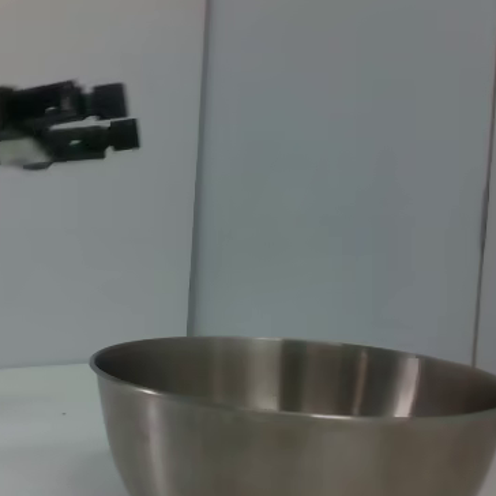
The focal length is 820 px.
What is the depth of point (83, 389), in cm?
82.1
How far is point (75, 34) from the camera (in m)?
0.90
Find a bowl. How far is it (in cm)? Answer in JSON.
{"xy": [285, 457], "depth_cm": 35.1}
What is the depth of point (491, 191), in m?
0.69
